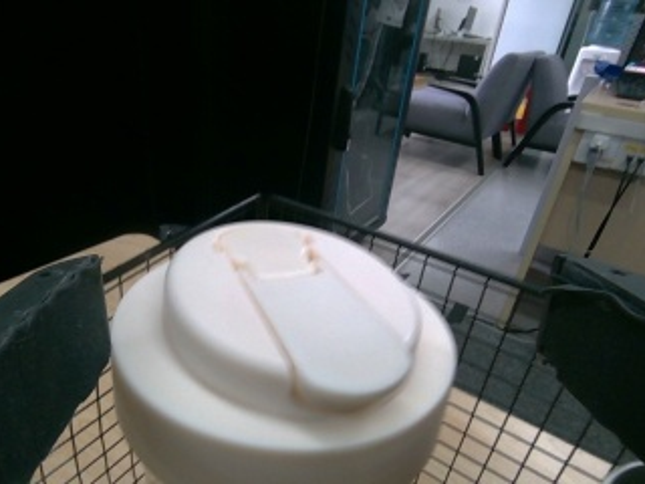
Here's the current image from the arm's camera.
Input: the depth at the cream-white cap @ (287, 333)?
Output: 0.09 metres.
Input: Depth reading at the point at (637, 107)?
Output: 1.19 metres.
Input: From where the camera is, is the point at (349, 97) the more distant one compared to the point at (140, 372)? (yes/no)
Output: Yes.
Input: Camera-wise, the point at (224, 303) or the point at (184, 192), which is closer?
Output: The point at (224, 303).
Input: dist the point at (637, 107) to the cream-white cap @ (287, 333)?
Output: 1.41 metres.
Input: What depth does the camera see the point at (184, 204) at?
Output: 1.46 metres.
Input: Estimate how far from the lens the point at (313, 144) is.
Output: 1.31 metres.
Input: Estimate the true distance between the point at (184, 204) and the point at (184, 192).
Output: 0.04 metres.
